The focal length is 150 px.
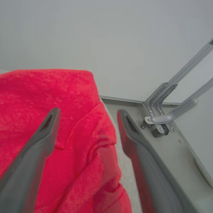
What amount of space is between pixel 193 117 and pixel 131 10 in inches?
22.70

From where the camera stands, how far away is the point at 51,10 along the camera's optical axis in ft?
1.22

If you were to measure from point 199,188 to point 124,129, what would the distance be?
88.3 centimetres

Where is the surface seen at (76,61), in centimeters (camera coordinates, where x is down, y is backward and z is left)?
(-16.8, -52.5, 11.2)

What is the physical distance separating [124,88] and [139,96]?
0.13m

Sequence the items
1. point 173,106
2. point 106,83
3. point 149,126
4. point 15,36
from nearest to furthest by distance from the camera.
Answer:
point 15,36 < point 106,83 < point 149,126 < point 173,106

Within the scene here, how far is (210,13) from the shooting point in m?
0.53

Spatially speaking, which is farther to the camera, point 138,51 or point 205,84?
point 205,84

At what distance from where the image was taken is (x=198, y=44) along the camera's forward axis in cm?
63.1

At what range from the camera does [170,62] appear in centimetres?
67.0

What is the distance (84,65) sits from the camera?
546 mm

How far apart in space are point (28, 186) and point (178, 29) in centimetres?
65.3

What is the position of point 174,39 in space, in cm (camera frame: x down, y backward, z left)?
(-25.6, -57.7, -26.0)

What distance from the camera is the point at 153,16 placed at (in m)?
0.48

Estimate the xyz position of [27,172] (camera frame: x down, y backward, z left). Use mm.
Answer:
(29, -60, 35)

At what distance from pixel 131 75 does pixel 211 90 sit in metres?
0.37

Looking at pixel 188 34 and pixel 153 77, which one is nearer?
pixel 188 34

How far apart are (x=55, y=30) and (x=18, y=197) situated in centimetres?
46.8

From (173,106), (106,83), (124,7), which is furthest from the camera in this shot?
(173,106)

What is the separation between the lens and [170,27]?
53.0 cm

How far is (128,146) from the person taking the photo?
85 mm

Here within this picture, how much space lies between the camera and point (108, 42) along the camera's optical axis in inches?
19.94

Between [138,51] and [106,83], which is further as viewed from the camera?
[106,83]
